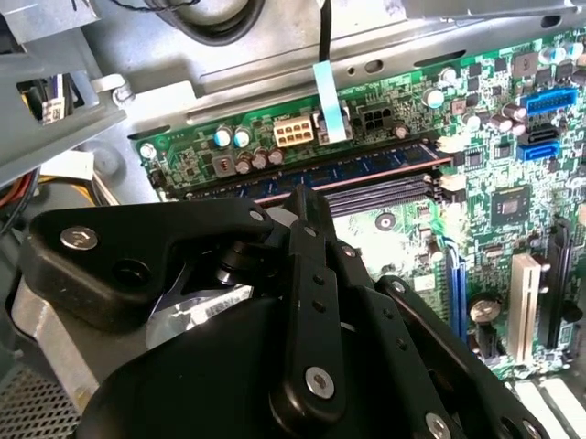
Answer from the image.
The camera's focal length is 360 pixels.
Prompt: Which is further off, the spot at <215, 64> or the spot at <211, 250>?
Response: the spot at <215, 64>

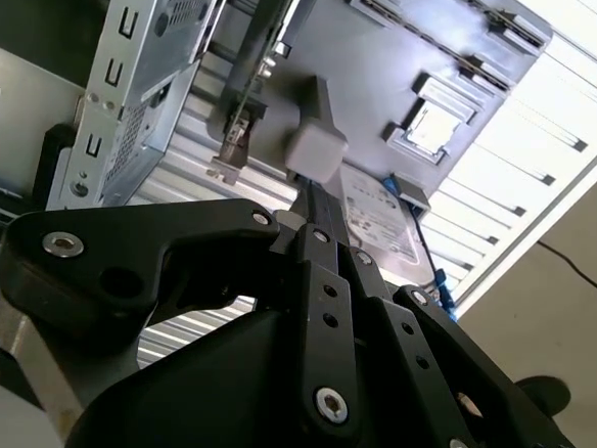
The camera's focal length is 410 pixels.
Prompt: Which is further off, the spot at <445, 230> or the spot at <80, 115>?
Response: the spot at <445, 230>

